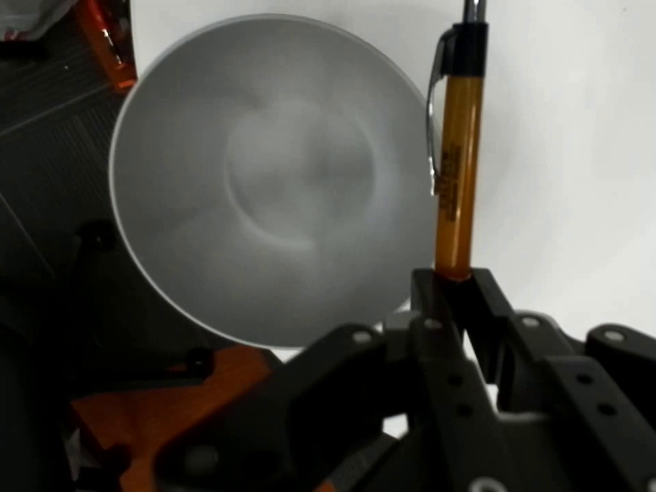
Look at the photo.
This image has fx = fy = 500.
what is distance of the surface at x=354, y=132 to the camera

Roughly 0.294 m

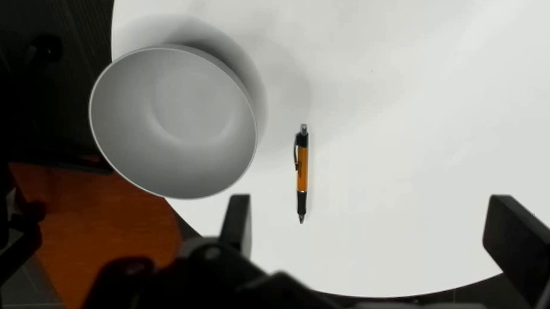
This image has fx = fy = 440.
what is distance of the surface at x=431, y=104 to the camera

Roughly 0.477 m

